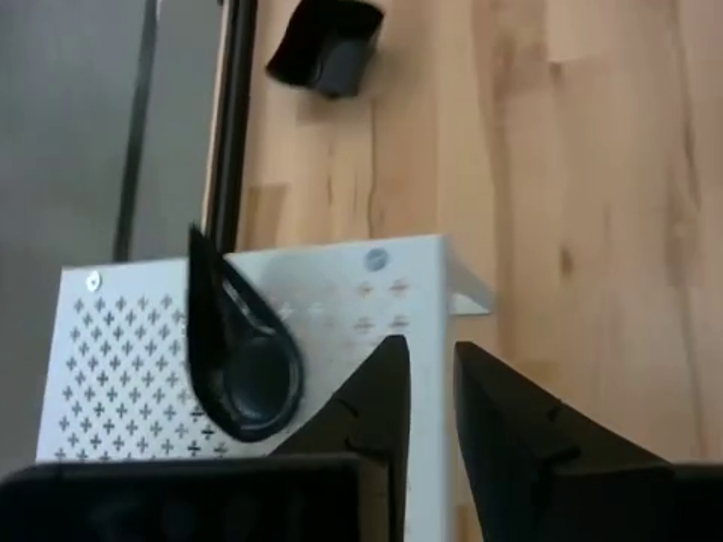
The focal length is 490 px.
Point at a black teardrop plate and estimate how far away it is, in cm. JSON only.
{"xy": [243, 354], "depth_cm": 20.9}
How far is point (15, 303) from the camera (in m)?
1.814
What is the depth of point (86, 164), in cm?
182.9
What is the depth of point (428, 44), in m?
0.405
